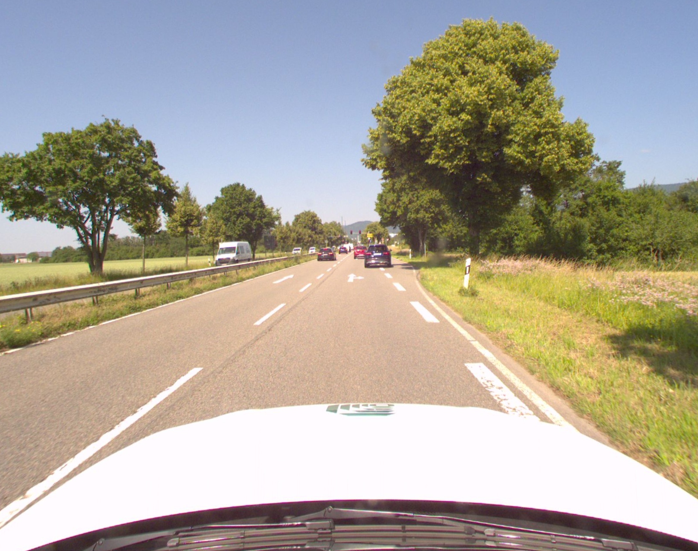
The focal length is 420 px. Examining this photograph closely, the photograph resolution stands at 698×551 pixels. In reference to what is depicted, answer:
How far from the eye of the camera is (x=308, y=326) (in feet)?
26.7

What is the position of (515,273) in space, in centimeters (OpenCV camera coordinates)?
(542, -7, 1362)

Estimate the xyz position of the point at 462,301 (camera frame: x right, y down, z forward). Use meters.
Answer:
(2.89, 0.65, 10.64)

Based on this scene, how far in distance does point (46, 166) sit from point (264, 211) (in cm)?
4565

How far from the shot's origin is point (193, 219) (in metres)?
51.6

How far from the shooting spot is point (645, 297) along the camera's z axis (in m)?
7.00

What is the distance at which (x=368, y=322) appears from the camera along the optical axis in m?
8.58

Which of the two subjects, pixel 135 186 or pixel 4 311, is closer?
pixel 4 311

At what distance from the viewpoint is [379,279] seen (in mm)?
19608

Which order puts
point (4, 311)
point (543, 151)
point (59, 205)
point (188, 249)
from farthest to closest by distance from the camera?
1. point (188, 249)
2. point (59, 205)
3. point (543, 151)
4. point (4, 311)

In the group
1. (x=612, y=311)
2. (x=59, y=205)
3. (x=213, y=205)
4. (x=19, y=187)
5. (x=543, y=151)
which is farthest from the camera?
(x=213, y=205)

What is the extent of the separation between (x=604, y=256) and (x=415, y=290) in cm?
1763

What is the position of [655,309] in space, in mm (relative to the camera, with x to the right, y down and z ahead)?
(4747, 513, 6476)

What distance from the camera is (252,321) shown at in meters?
8.88

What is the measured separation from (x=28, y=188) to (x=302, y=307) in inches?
1097

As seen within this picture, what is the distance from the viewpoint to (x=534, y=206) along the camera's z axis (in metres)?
41.2

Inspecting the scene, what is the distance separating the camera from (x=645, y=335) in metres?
6.13

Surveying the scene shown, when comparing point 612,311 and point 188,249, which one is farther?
point 188,249

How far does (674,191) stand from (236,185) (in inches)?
2358

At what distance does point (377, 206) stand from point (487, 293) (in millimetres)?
47152

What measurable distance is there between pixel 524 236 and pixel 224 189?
5154cm

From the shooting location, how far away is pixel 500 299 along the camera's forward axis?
11121mm
